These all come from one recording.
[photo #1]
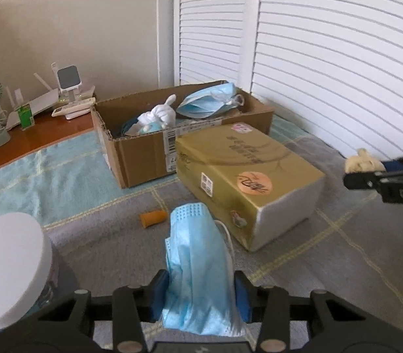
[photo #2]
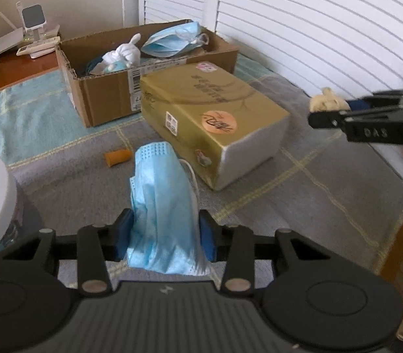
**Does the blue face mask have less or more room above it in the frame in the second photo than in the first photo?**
less

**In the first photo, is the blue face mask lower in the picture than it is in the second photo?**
yes

